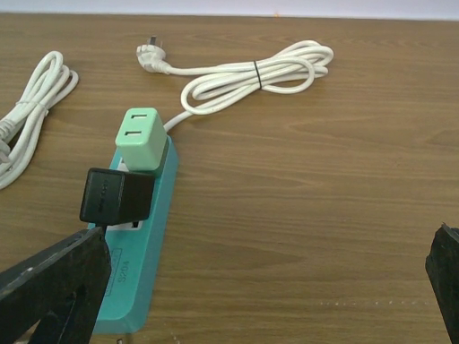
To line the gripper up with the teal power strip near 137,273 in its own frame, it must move 0.120 m down.
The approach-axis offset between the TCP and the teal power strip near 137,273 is 0.098 m.
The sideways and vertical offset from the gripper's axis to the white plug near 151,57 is 0.141 m left and 0.036 m down.
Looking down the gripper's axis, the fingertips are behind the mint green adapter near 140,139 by 0.160 m.
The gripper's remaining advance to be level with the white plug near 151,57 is 0.345 m.
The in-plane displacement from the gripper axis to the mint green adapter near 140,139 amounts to 0.096 m left and 0.050 m down.
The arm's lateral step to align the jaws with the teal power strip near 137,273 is 0.089 m left.
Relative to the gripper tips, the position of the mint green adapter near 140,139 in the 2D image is higher.
